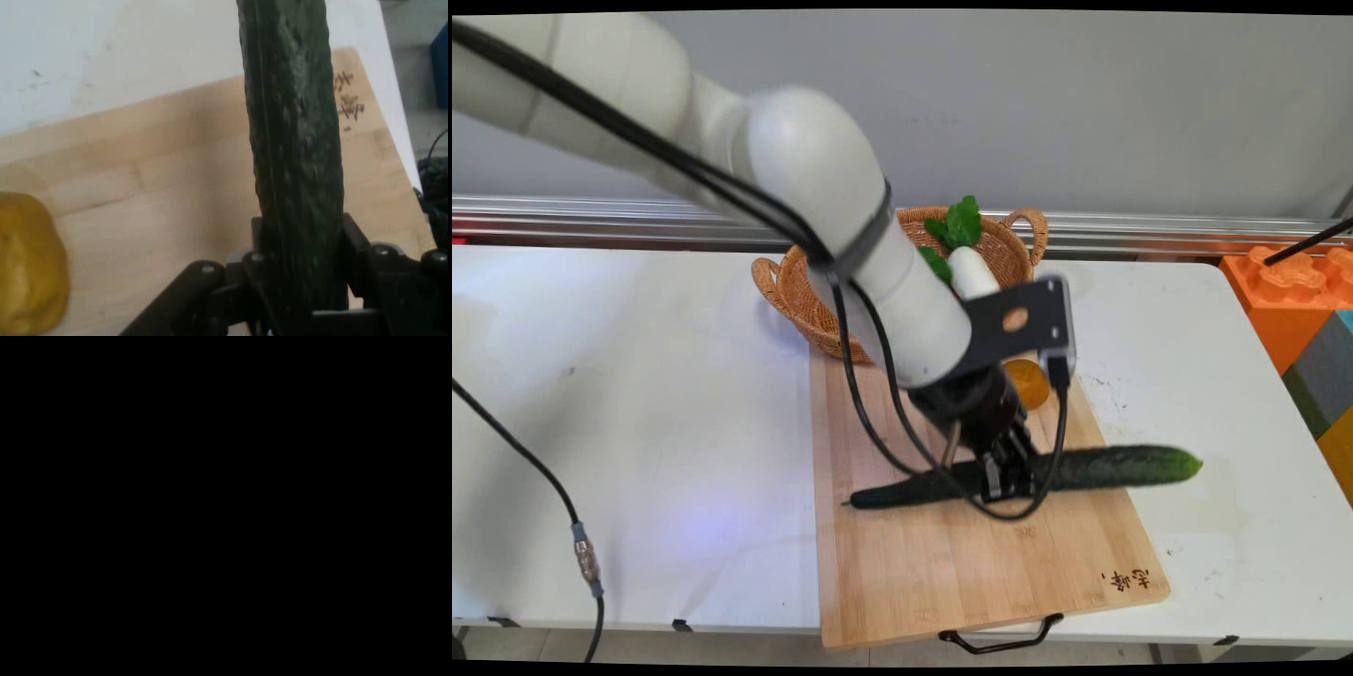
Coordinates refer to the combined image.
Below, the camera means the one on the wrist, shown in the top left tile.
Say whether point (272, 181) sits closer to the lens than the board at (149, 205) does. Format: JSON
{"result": true}
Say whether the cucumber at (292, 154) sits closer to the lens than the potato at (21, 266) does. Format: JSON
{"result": true}
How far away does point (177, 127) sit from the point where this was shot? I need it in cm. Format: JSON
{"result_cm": 32.3}
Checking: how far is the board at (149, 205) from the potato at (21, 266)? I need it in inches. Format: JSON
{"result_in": 3.6}
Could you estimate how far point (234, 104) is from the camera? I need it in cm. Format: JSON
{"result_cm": 32.7}
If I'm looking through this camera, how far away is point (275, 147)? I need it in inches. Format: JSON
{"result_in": 5.8}
